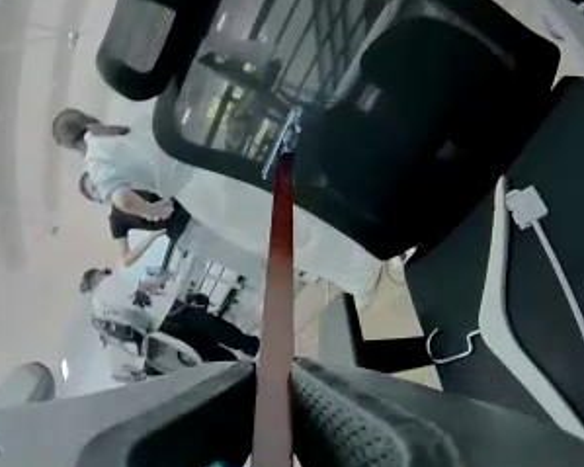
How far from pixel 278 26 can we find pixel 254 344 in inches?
89.68

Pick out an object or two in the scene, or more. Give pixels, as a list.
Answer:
- red hanger (278, 311)
- white hanger (547, 303)

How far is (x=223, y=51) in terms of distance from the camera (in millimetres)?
424

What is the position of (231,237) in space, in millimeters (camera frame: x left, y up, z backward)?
(259, -18, -1255)

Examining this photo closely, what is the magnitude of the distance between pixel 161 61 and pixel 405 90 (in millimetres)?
397

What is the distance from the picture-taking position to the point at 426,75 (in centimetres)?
37.9

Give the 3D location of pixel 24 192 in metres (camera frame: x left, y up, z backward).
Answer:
(4.259, 0.608, -3.691)

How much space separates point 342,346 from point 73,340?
5.48 metres

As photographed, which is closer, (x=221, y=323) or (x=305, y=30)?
(x=305, y=30)

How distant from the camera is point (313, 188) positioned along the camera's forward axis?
0.51 meters

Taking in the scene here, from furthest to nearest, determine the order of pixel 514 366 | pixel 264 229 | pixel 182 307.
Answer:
pixel 182 307 → pixel 264 229 → pixel 514 366

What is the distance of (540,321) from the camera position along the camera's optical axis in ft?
1.05

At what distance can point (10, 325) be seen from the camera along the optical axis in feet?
11.57

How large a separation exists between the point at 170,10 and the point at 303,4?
0.705 ft

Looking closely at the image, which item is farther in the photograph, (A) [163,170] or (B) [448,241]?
(A) [163,170]

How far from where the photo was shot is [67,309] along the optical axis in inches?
163.05

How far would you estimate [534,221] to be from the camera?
0.37m

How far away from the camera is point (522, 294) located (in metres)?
0.36
